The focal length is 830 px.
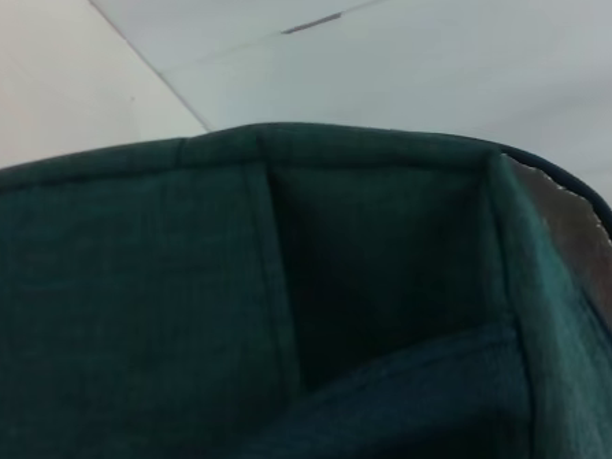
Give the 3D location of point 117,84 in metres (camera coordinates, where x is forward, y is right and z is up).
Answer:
(0.533, -0.122, 0.094)

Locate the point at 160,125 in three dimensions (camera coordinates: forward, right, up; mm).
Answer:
(603, -106, 76)

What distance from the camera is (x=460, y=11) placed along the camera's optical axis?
2.078ft

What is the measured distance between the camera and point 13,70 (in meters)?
0.39

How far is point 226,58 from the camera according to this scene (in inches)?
24.50

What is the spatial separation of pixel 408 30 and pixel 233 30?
144 mm

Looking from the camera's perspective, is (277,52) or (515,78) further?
(515,78)

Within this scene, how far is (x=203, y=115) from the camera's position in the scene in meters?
0.71

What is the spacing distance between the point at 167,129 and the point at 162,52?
2.28 inches

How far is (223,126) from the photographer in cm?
73.9

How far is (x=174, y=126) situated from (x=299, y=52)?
11.2cm

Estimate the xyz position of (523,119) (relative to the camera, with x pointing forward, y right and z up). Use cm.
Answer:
(89.2, 23.2, 11.7)

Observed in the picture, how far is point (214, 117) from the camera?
0.72 metres

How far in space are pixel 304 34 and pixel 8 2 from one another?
0.847 feet

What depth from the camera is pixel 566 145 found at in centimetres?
100.9

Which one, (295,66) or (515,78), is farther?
(515,78)

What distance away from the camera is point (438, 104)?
2.622ft

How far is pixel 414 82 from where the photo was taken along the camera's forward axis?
739 mm

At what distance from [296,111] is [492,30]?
0.596ft
